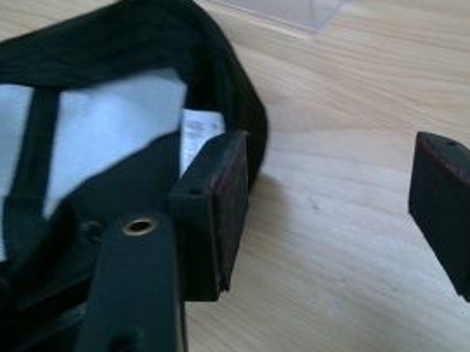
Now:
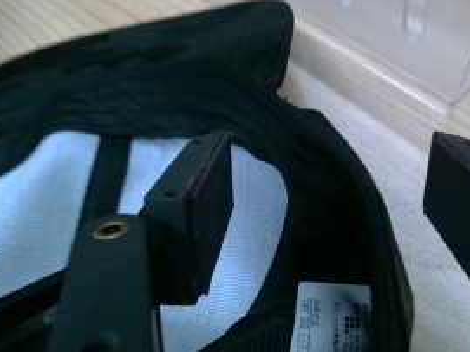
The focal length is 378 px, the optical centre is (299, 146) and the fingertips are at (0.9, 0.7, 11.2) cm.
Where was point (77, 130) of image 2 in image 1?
[12, 83]
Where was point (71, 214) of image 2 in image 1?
[13, 140]
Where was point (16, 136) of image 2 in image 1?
out of view
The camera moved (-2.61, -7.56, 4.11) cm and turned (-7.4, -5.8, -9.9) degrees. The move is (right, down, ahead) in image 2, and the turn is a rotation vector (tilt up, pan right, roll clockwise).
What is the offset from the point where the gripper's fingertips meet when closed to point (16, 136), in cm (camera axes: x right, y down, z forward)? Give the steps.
Match in image 1: out of view, so can't triangulate
Depth ≈ 18.1 cm
Right of the camera ≈ -13.7 cm
Down from the camera ≈ -0.5 cm
Offset = (right, down, depth) − fingertips = (-13.7, -0.5, 18.1) − (0.9, 0.7, 11.2) = (-14.6, -1.2, 6.9) cm
Between the fingers? no
